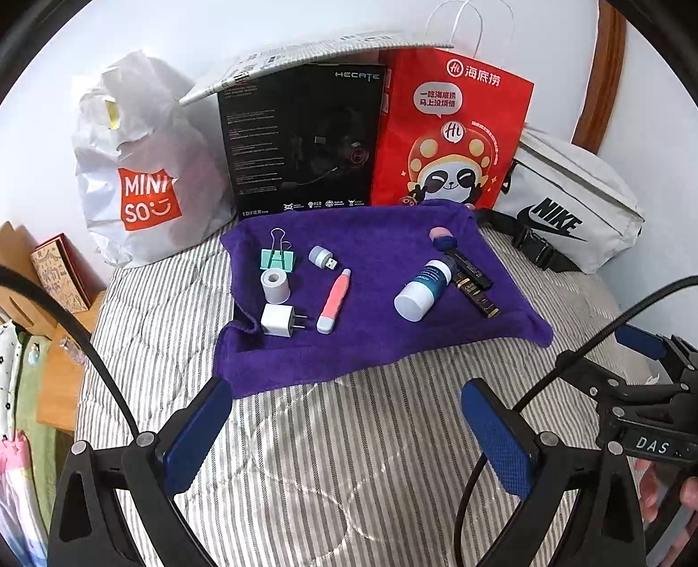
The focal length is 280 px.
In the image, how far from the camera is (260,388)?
9.42 inches

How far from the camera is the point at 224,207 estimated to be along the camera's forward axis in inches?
14.97

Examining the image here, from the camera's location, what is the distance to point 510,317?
27.0cm

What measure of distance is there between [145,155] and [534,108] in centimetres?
60.0

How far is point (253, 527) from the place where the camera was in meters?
0.154

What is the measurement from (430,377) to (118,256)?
45.4cm

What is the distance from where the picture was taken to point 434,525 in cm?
16.1

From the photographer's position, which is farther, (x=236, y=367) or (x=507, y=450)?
(x=236, y=367)

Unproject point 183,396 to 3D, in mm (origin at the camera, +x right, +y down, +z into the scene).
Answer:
(-171, 114, 229)

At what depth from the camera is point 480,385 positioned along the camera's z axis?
0.097 meters

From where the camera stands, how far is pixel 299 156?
34.7cm

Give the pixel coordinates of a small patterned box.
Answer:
(59, 276)

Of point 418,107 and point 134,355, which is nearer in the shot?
point 134,355

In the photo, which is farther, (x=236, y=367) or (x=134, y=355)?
(x=134, y=355)

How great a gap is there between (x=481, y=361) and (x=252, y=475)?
26.3 cm

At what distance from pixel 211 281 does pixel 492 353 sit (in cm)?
36.0

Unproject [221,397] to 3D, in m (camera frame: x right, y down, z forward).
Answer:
(-0.051, 0.045, 0.094)

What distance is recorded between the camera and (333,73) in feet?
0.869

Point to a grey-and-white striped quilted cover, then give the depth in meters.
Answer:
(342,460), 0.205 meters
